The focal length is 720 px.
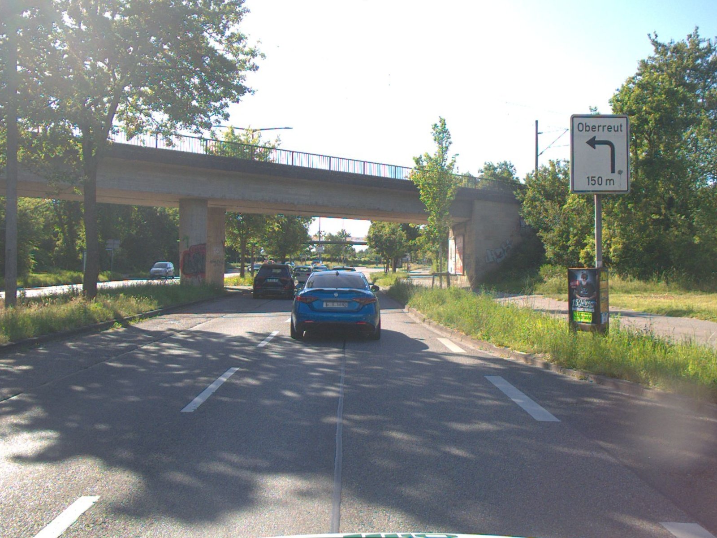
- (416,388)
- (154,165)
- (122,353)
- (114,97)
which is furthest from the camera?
(154,165)

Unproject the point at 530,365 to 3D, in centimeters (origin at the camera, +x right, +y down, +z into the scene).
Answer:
(280, 149, 1175)

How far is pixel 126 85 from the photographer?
16.6 meters

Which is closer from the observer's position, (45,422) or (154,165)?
(45,422)

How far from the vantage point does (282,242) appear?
75393 millimetres

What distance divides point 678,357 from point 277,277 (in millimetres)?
22197

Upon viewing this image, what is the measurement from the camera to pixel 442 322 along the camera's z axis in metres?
18.9

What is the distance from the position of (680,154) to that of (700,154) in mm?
4938

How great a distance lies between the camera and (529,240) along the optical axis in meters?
44.5

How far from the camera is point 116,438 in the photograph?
20.4ft

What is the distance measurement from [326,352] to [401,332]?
15.7ft

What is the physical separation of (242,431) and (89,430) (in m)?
1.35

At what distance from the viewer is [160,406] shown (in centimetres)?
759

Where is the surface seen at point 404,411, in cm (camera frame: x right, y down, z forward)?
(49, 145, 773)

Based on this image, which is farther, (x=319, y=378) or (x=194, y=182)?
(x=194, y=182)

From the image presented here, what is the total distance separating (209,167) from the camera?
33.3 m

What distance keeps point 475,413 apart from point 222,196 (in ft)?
95.5

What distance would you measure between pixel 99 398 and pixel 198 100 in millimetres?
14622

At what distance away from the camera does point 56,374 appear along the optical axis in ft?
32.0

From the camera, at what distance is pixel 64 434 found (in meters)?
6.39

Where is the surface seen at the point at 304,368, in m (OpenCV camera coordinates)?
(-0.82, 1.42, 10.84)

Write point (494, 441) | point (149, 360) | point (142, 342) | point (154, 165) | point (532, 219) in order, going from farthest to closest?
point (532, 219), point (154, 165), point (142, 342), point (149, 360), point (494, 441)

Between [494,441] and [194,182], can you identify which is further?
[194,182]
